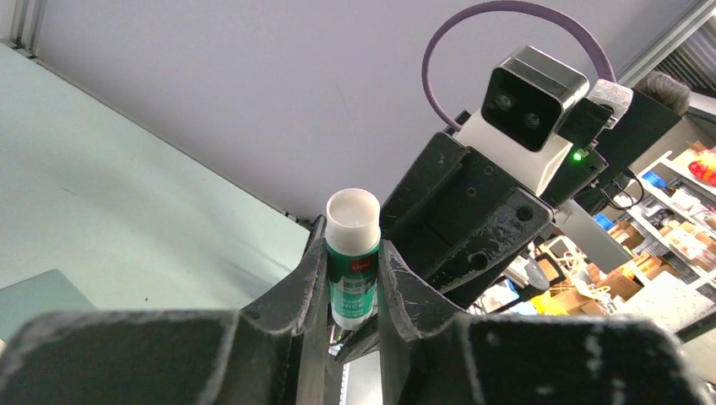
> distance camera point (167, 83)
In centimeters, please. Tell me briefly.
Close to 78.6 cm.
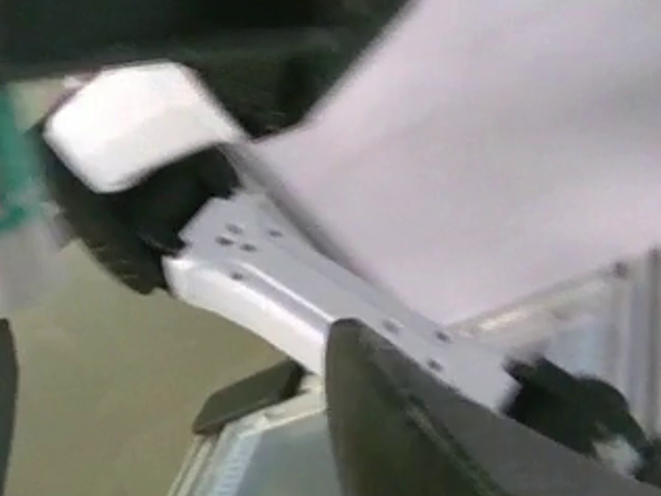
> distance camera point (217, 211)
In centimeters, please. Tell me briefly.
Close to 52.3 cm.
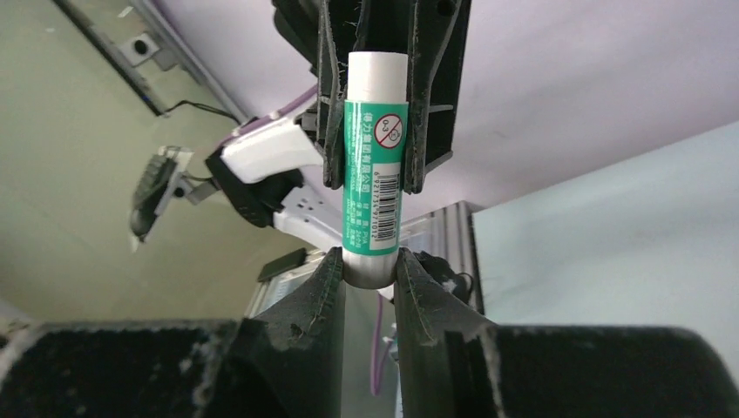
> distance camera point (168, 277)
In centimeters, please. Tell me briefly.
Close to 151.4 cm.
